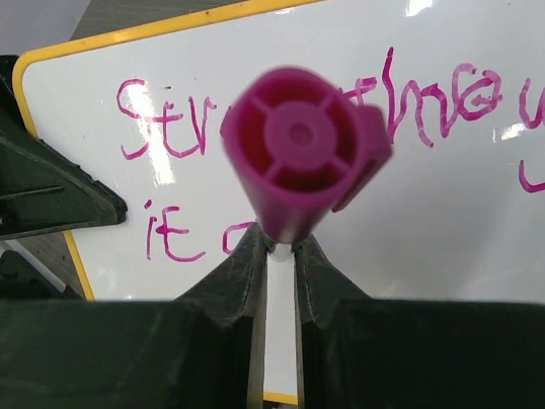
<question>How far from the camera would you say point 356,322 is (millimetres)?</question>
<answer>36 millimetres</answer>
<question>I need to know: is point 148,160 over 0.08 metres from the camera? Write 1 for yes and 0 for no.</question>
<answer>1</answer>
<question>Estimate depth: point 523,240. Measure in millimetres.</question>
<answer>154 millimetres</answer>
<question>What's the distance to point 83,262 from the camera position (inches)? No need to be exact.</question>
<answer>10 inches</answer>
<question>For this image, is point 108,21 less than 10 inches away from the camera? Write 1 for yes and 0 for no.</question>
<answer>0</answer>
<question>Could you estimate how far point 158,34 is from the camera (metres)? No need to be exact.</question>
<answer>0.18 metres</answer>
